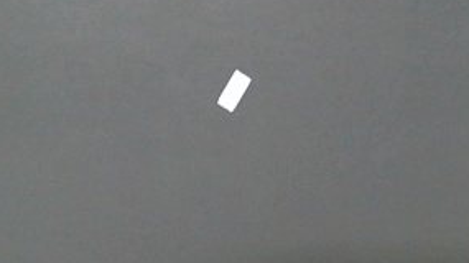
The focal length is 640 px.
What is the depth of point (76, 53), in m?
0.608
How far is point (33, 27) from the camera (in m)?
0.604
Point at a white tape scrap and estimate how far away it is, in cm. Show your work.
Position in the image: (234, 91)
Edge pixels: (224, 108), (244, 73)
Size in the image = √((244 − 224)² + (108 − 73)²) = 40 px
Actual size ≈ 3.9 cm
Distance = focal length × actual size ÷ size in the image = 640 × 3.9 ÷ 40 = 62.4 cm
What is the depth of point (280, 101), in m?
0.614
